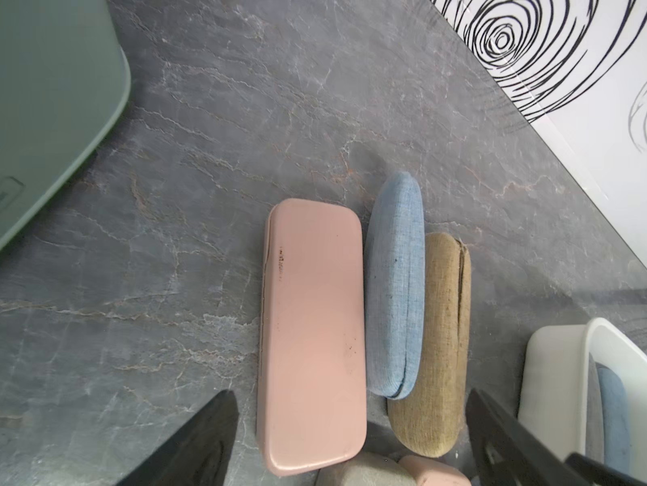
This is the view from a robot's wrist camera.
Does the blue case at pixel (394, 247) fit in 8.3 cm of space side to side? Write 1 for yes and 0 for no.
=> 1
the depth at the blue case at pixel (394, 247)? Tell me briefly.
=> About 19.3 cm.
